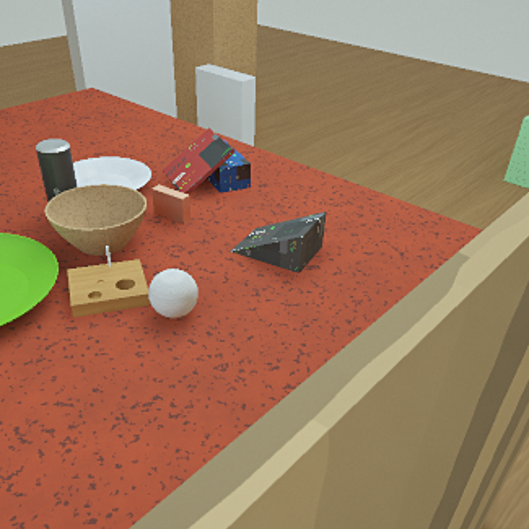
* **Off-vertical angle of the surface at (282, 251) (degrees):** 0 deg
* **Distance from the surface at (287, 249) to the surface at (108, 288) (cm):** 27 cm
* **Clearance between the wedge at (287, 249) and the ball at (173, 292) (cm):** 15 cm
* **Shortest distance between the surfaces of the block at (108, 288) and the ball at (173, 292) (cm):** 1 cm
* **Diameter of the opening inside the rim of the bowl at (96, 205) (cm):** 15 cm
